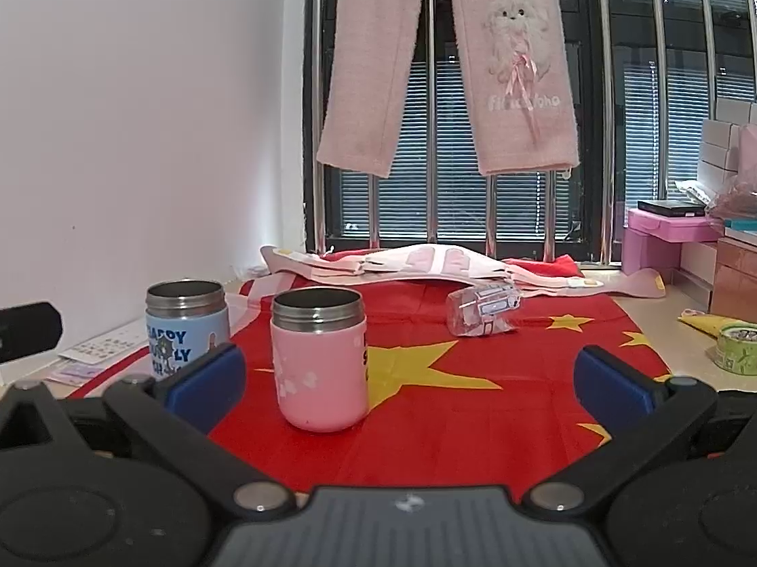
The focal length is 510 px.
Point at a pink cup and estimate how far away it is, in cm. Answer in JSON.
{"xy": [320, 361], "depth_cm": 39.1}
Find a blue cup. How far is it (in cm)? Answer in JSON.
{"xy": [184, 324], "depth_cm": 41.4}
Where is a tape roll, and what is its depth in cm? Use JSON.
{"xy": [746, 347], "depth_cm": 47.1}
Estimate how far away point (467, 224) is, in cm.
118.9
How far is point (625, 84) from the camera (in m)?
1.104
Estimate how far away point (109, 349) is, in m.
0.570
